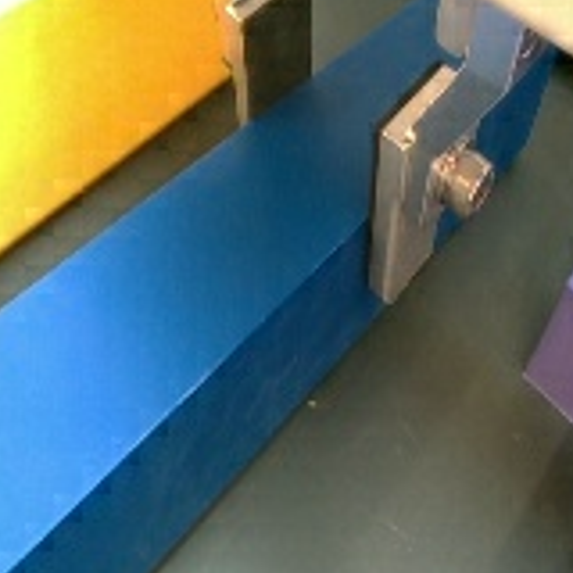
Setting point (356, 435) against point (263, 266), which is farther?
point (356, 435)

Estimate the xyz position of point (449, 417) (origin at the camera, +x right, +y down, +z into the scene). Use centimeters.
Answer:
(4.4, 2.6, 14.8)

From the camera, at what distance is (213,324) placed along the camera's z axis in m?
0.105

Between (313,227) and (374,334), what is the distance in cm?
5.0

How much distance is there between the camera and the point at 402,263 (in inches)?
4.94

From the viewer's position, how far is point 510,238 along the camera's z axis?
0.182 m

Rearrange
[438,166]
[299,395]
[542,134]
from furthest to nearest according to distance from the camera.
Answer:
[542,134] → [299,395] → [438,166]

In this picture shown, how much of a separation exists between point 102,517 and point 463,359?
10.4cm

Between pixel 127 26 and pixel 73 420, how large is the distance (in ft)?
0.350

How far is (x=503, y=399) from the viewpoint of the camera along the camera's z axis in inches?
5.96

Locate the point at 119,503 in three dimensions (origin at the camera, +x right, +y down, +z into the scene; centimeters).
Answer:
(-2.9, 2.8, 9.6)

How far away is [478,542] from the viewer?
5.17 inches

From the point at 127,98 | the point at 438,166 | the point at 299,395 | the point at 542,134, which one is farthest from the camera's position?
the point at 542,134

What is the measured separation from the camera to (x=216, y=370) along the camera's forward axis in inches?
3.97

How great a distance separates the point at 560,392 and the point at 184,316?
10.4cm

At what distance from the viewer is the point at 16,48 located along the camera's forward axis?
0.147m

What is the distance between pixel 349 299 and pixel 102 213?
0.090m

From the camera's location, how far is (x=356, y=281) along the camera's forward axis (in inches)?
5.19

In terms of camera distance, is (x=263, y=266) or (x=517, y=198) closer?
(x=263, y=266)

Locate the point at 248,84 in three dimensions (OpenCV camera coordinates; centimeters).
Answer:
(-0.9, -3.7, 13.8)

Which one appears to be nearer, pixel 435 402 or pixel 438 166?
pixel 438 166

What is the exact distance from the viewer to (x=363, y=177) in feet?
0.420
